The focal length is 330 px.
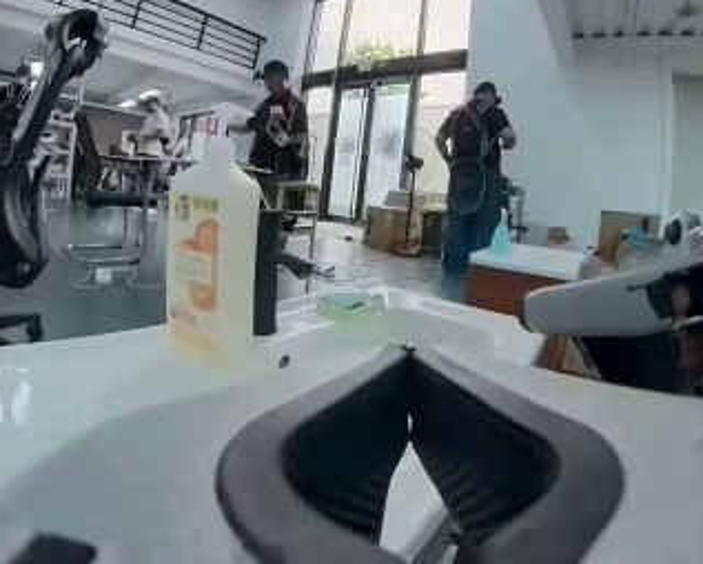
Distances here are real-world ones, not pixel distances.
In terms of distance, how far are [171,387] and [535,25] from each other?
4.533 m

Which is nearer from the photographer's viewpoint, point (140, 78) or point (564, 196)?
point (564, 196)

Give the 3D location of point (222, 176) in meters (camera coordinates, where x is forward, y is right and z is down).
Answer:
(0.359, -0.148, -0.112)

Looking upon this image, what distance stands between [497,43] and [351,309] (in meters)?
4.205

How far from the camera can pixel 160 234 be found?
10.638 ft

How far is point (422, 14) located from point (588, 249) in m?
4.114

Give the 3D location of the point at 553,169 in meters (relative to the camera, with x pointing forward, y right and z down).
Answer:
(3.091, 2.206, -1.136)

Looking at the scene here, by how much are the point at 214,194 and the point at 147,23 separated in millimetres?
6381

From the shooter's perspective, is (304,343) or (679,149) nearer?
(304,343)

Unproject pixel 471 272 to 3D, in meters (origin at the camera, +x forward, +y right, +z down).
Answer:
(1.274, 0.465, -0.026)

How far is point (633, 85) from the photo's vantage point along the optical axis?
2329 mm

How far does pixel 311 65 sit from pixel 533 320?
6.664 metres

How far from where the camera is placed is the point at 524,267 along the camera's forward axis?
1.153 m

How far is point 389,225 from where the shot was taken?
388.0 centimetres

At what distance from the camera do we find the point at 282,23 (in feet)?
17.714

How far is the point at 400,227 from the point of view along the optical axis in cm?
383.5

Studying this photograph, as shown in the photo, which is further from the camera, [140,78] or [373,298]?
[140,78]

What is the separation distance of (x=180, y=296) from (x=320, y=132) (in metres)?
5.660

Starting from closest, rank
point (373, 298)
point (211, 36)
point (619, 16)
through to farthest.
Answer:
point (373, 298), point (619, 16), point (211, 36)

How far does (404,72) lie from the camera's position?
13.786 ft

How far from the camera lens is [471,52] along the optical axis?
3.329m

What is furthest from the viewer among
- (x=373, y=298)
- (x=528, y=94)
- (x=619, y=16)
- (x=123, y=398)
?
(x=528, y=94)

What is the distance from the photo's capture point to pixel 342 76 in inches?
193.99
